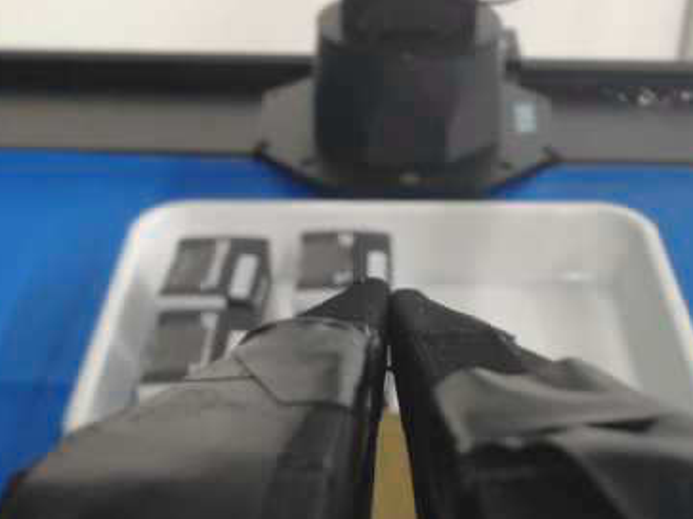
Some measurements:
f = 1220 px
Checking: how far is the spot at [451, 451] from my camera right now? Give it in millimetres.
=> 77 mm
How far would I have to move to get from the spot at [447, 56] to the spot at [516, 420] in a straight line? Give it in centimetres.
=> 61 cm
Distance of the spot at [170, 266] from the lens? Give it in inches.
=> 24 in
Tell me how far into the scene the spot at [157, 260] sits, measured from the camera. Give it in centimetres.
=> 63 cm
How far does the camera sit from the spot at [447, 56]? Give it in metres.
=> 0.68 m
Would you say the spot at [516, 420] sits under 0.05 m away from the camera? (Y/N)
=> N
